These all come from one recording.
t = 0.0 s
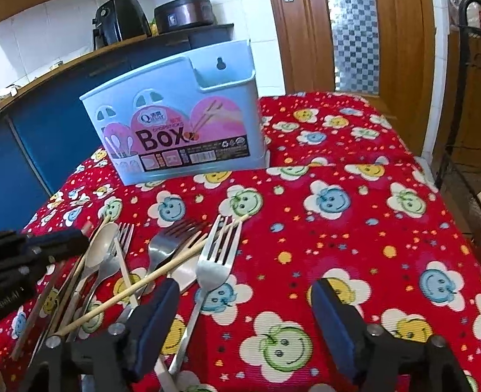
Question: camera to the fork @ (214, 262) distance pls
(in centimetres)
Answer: about 16.5 centimeters

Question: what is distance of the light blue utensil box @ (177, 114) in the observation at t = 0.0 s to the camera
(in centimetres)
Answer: about 20.8 centimeters

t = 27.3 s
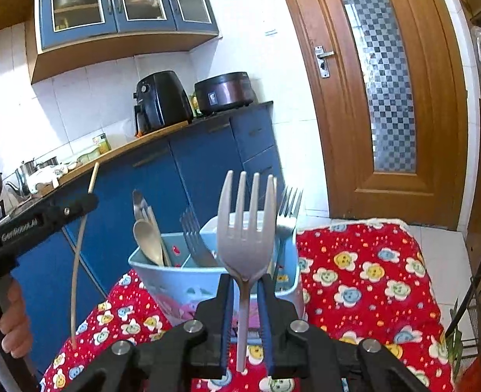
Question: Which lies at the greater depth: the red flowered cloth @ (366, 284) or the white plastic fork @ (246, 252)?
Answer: the red flowered cloth

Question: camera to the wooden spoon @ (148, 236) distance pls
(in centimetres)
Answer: about 28.4 centimeters

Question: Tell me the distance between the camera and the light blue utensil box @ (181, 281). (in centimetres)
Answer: about 22.5 centimeters

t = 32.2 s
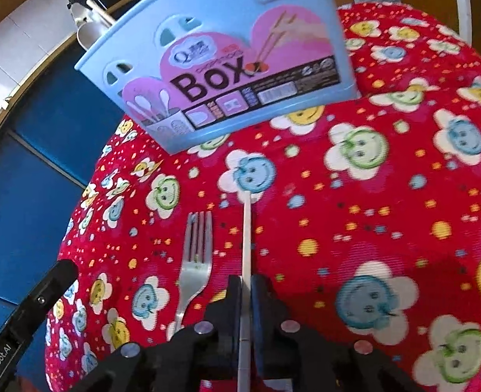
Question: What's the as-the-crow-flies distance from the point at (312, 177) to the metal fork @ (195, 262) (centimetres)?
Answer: about 9.1 centimeters

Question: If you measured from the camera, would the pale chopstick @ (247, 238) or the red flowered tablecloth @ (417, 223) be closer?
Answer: the red flowered tablecloth

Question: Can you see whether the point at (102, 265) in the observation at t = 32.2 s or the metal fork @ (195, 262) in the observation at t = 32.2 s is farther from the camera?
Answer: the point at (102, 265) in the observation at t = 32.2 s

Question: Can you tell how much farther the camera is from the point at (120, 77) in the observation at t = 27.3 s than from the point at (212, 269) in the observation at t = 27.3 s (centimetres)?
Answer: about 90.6 centimeters

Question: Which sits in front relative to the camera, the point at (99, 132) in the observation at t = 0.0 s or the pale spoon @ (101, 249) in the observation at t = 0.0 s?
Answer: the pale spoon @ (101, 249) in the observation at t = 0.0 s

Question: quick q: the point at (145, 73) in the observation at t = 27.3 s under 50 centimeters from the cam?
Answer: nope

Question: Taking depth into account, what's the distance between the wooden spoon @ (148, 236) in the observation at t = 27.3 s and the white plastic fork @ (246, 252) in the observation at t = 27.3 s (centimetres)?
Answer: about 21.3 centimeters

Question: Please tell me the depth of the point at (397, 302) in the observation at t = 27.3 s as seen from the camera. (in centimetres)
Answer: about 23.9 centimeters

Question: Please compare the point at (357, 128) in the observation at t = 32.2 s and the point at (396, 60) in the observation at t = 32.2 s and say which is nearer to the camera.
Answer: the point at (357, 128) in the observation at t = 32.2 s

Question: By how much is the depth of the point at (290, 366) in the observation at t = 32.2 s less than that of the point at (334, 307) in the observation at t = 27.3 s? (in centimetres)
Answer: 21.6 centimeters

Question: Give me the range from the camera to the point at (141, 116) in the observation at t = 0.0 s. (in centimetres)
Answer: about 21.1 centimeters

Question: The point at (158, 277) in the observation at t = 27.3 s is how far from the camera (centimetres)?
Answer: about 23.7 centimeters

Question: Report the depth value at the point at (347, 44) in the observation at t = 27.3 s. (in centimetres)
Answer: about 94.5 centimeters

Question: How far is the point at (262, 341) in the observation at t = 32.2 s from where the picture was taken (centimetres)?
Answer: about 7.0 centimeters

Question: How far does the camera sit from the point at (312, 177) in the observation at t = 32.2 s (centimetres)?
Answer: about 14.1 centimeters

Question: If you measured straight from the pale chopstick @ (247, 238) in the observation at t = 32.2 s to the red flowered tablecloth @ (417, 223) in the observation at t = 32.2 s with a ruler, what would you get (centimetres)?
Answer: about 9.6 centimeters

